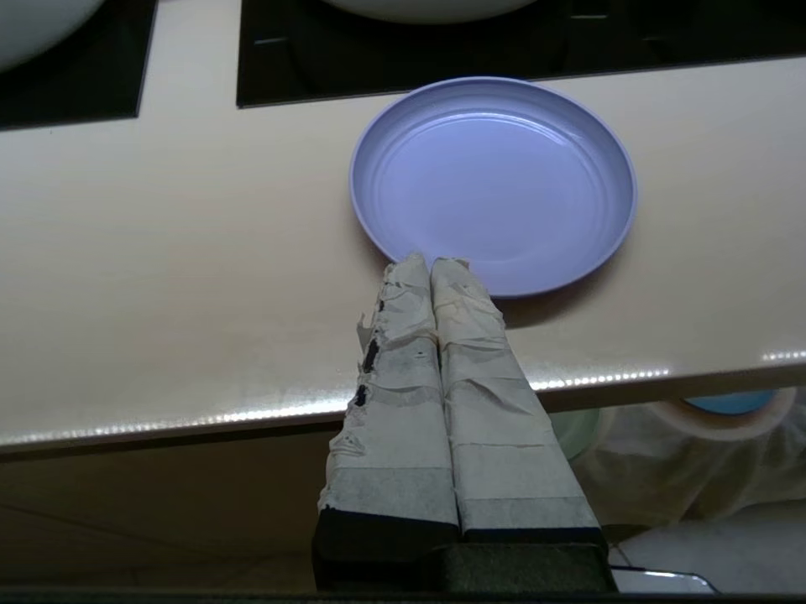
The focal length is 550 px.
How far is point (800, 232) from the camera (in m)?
0.381
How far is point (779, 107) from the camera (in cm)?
43.9
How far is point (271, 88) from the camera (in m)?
0.465
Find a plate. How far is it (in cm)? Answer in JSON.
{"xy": [491, 177], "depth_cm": 40.1}
